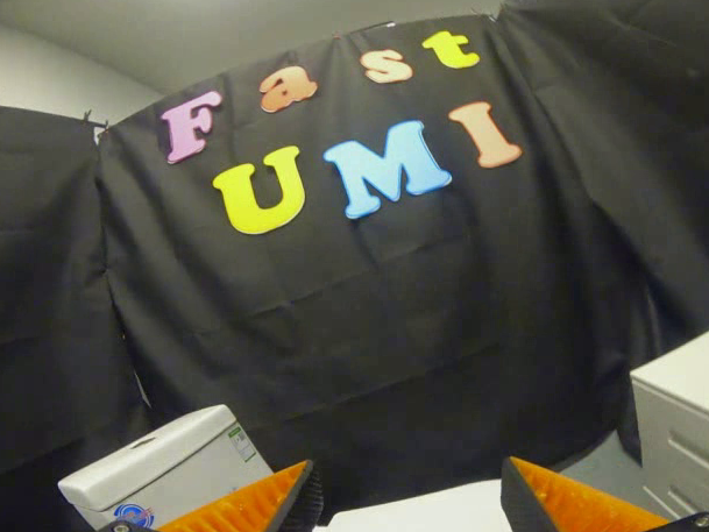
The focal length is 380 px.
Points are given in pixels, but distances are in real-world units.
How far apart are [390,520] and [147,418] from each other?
0.932 meters

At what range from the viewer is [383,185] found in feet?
3.912

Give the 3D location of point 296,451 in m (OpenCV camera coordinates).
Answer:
(-0.200, 0.636, 1.033)

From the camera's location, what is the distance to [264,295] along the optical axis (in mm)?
1164

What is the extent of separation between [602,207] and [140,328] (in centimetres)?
149.4

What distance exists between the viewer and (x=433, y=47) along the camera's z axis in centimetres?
135.9

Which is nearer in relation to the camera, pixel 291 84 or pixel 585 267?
pixel 585 267

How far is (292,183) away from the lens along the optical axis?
1.262 meters

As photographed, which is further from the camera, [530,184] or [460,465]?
[530,184]

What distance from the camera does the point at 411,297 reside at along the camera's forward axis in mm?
1087

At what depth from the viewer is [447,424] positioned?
99.9 cm

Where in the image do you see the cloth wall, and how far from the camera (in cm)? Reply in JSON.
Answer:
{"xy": [383, 339], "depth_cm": 107.3}

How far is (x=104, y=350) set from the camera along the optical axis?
1023 mm

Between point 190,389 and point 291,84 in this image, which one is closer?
point 190,389

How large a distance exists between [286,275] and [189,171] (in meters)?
0.659

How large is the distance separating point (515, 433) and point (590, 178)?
91.8cm

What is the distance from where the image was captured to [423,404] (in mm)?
1018

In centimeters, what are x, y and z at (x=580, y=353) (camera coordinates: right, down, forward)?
(68.7, 29.8, 99.4)
